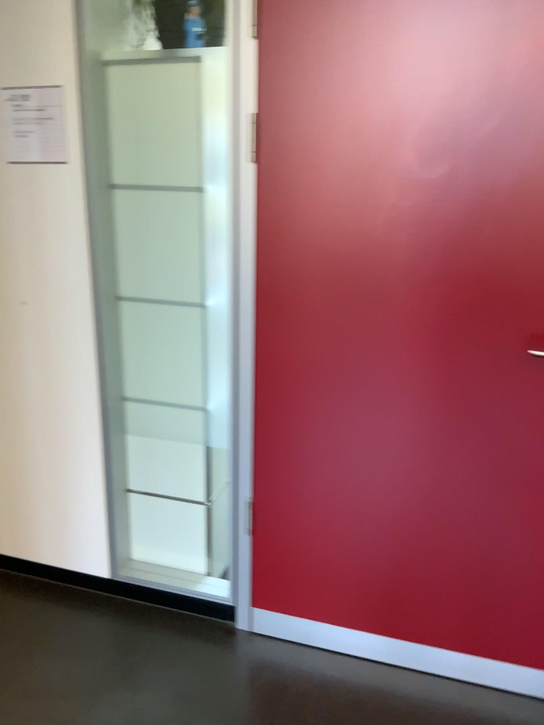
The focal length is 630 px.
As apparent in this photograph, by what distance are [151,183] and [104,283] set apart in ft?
1.19

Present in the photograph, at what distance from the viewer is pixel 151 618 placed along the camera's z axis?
2.16m

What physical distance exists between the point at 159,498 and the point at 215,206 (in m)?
1.04

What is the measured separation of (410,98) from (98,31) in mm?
969

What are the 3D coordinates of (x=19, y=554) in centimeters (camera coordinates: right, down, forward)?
(-95, 72, 236)

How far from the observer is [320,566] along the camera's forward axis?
6.47 ft

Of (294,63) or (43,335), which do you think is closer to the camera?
(294,63)

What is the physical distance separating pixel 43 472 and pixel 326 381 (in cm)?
111

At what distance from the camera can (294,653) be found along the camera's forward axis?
6.59 ft

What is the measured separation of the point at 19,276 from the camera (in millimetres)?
2013

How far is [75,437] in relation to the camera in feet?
7.01

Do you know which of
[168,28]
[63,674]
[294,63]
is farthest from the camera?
[63,674]

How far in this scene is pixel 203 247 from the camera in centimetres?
192

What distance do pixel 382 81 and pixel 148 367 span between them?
44.3 inches

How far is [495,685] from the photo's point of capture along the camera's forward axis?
1.88 m

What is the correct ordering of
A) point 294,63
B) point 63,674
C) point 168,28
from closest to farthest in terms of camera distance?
point 294,63 < point 168,28 < point 63,674

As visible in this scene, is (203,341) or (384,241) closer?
(384,241)

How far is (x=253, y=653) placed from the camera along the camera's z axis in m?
2.01

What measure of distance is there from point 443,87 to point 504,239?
1.30 ft

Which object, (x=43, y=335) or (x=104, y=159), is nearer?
(x=104, y=159)

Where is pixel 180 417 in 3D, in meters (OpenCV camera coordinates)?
(-0.31, 0.18, 2.11)

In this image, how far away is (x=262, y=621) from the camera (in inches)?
81.9

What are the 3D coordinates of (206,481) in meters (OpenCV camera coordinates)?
(-0.23, 0.41, 2.19)
